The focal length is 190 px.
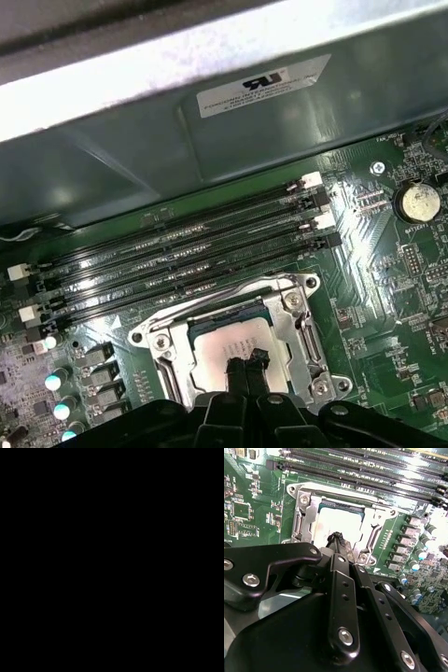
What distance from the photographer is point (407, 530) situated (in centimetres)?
18.0

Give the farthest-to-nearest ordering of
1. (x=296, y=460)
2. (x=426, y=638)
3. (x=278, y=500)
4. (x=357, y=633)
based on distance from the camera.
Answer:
(x=278, y=500) → (x=296, y=460) → (x=426, y=638) → (x=357, y=633)

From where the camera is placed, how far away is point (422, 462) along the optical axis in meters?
0.152

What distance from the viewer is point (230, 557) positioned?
7.6 centimetres

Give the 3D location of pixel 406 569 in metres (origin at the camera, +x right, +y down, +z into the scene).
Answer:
(0.079, 0.010, 0.213)

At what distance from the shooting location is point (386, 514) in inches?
6.88

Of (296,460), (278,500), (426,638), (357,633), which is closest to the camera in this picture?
(357,633)

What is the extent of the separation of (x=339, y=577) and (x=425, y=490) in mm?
122

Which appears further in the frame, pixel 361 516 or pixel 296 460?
pixel 361 516

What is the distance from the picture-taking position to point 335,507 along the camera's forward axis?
0.166 m

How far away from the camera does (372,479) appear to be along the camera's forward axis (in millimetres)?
158

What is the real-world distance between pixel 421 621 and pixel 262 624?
0.085 meters

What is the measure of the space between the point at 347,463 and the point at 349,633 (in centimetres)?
13.4

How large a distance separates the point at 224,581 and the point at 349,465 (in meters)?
0.131

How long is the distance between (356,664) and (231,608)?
0.168 feet

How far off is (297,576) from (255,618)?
0.042m

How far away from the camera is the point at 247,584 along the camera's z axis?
0.228 feet

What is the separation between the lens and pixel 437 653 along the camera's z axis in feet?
0.277

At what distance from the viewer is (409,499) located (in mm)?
167

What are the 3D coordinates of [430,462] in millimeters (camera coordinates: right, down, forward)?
(77, -79, 152)

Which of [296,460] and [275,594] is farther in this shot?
[296,460]

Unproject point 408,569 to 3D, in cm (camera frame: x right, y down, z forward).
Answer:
(8.2, 1.0, 21.3)
